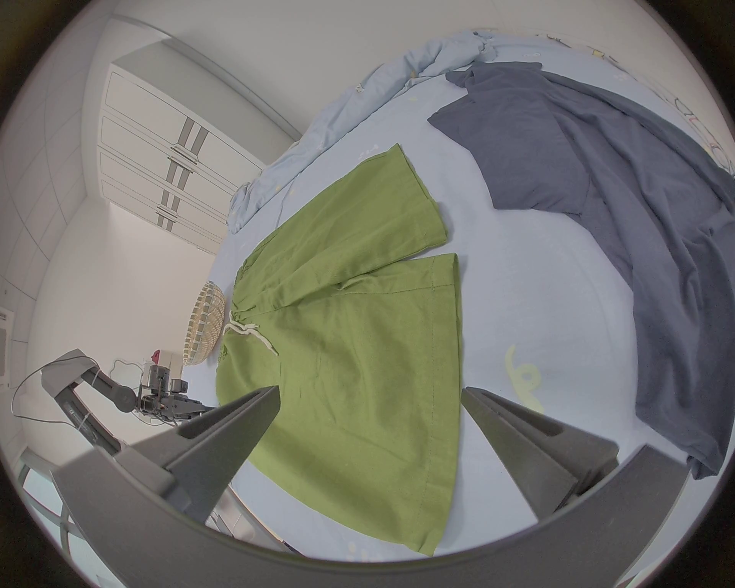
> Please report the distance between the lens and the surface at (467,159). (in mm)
approx. 209 mm
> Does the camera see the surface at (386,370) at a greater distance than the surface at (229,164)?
no
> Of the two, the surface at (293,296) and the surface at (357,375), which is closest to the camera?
the surface at (357,375)
